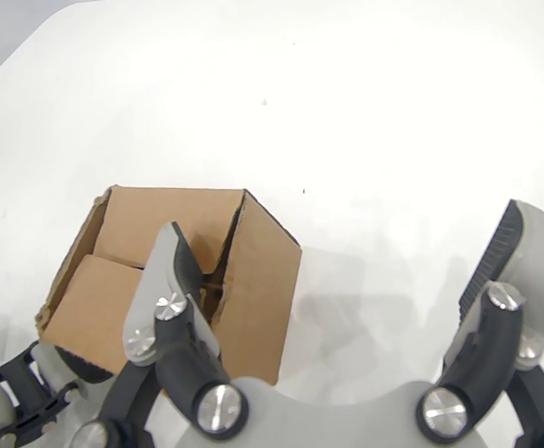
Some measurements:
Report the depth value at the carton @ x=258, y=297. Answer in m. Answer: 0.149 m
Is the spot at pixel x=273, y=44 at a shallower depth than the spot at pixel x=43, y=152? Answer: Yes
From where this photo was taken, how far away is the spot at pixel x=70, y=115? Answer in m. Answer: 0.372 m
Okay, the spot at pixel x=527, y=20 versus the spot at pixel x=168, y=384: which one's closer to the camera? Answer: The spot at pixel x=168, y=384
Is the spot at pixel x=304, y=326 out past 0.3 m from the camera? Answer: No
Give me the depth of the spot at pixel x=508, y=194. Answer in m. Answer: 0.167 m
